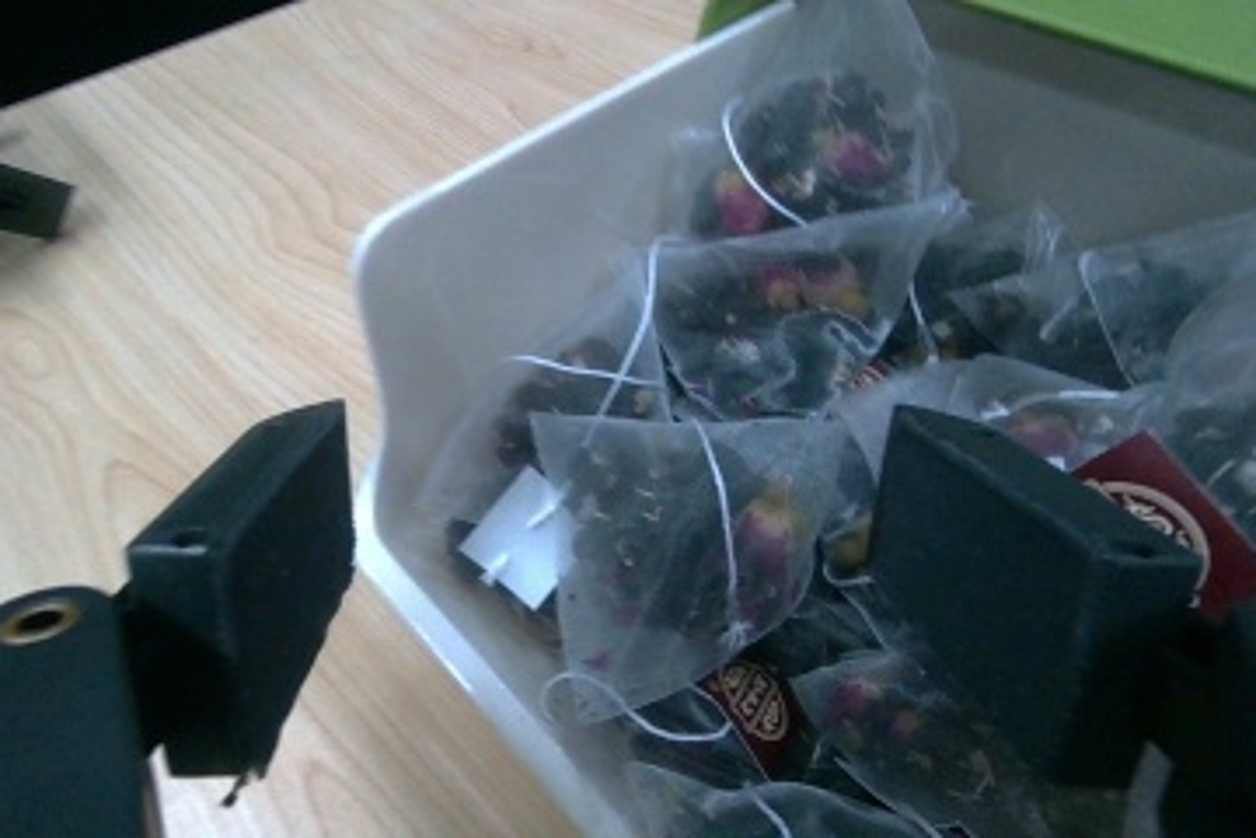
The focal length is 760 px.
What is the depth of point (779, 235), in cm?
13.6
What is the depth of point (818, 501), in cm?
13.0
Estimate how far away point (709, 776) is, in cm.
11.6
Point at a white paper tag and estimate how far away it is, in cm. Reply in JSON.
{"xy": [518, 539], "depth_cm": 13.9}
